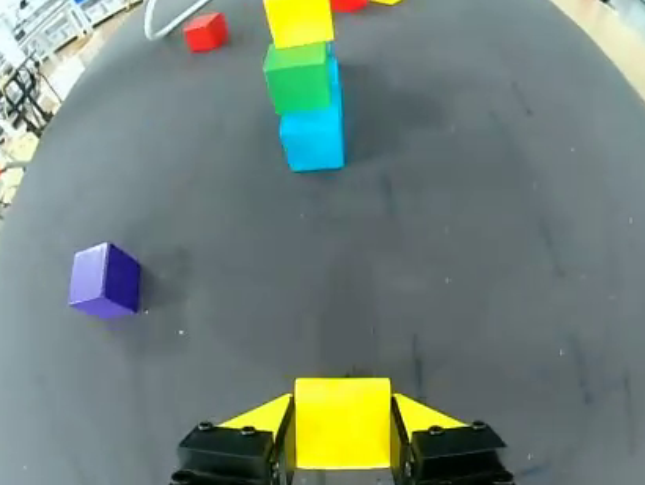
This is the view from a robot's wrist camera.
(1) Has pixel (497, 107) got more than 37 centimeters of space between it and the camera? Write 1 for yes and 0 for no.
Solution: 0
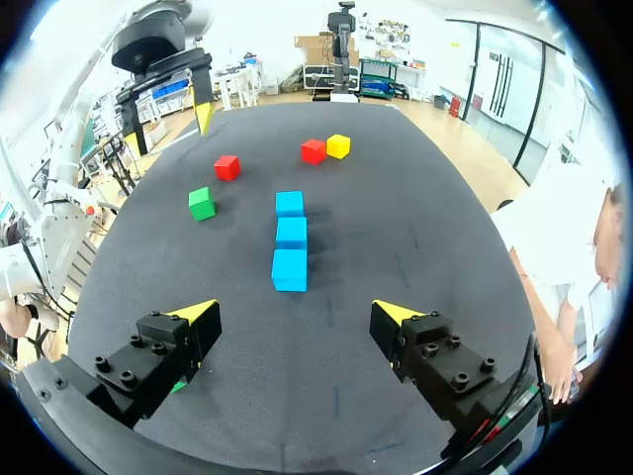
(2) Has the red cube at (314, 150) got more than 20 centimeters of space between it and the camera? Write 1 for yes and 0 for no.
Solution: 1
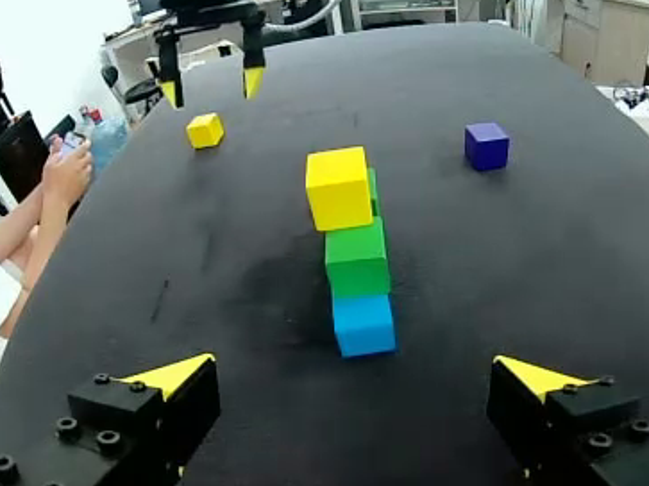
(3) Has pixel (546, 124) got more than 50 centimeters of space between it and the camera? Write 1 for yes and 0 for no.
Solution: 0
